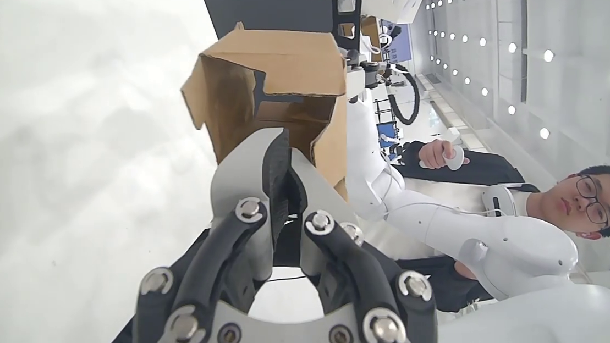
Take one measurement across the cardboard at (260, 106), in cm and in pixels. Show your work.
True size ~ 8.3 cm
Edge pixels: (184, 98), (345, 116)
Apparent size = sqrt((345 - 184)**2 + (116 - 98)**2) = 162 px
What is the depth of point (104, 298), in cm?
32.5
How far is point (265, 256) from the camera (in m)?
0.09
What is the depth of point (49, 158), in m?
0.29
